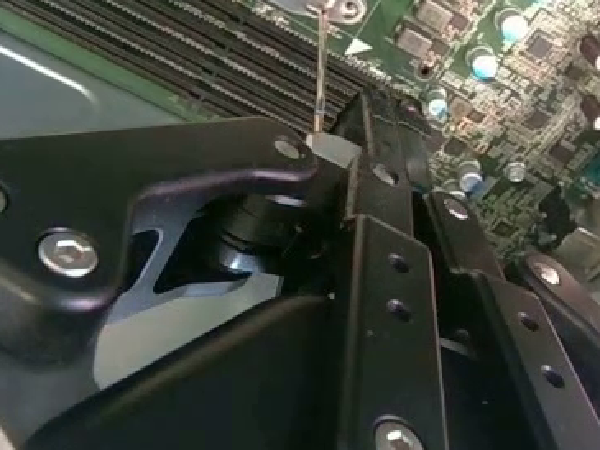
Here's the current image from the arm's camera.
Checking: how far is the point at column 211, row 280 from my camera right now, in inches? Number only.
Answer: 4.2
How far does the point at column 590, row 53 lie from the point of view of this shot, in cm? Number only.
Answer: 19.2
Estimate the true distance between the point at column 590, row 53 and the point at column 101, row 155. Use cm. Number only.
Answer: 16.1
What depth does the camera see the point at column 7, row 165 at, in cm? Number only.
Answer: 7.8
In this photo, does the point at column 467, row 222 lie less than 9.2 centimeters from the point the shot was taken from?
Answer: no
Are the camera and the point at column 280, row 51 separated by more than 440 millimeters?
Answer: no
